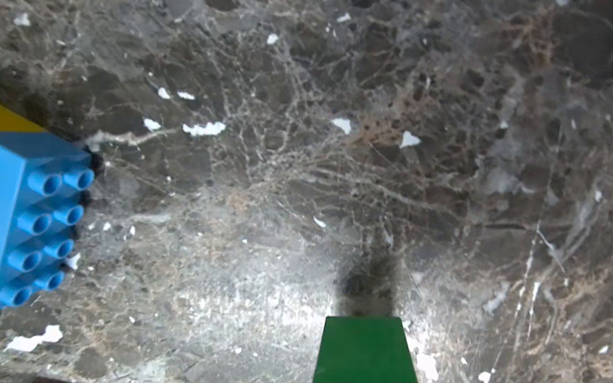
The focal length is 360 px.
Prompt: Please tell me the depth of the spot at (x=61, y=231) as seen from the camera. I need it in mm. Digits only.
Response: 176

Prompt: How far off is the spot at (x=216, y=353) from whoever took this picture (mm)? Digits only.
Response: 178

Prompt: How far is the spot at (x=194, y=327) from me, looking through this camera (mm)? Digits only.
Response: 178

Prompt: Would the spot at (x=104, y=291) be farther from the viewpoint than the spot at (x=273, y=97)?
Response: Yes.

Prompt: Does the spot at (x=517, y=275) appear deeper in the image than the spot at (x=205, y=243)?
Response: No.

Prompt: Based on this photo, what's the distance between the spot at (x=194, y=327) and the spot at (x=216, y=353) (mm)? Digits only.
Response: 16

